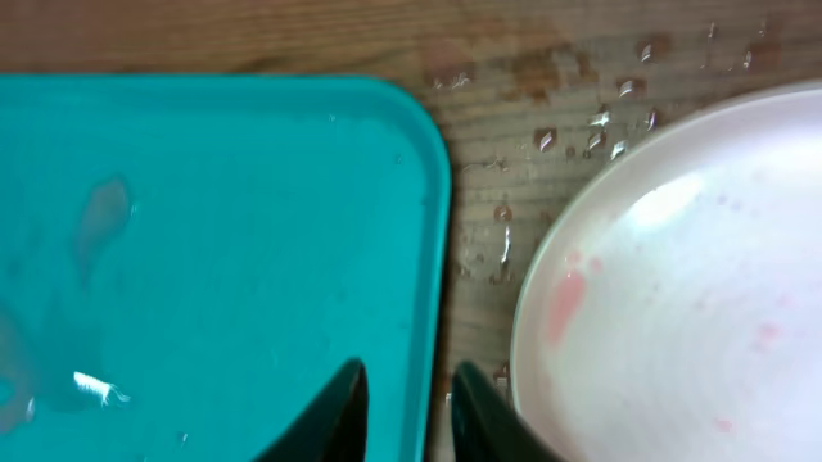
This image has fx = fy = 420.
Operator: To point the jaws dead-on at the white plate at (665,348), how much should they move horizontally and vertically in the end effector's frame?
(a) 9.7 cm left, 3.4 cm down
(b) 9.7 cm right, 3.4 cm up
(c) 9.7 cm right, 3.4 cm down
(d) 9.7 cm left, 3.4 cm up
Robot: (c) 9.7 cm right, 3.4 cm down
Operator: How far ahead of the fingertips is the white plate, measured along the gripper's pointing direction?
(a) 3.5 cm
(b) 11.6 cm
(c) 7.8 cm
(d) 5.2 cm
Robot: (d) 5.2 cm
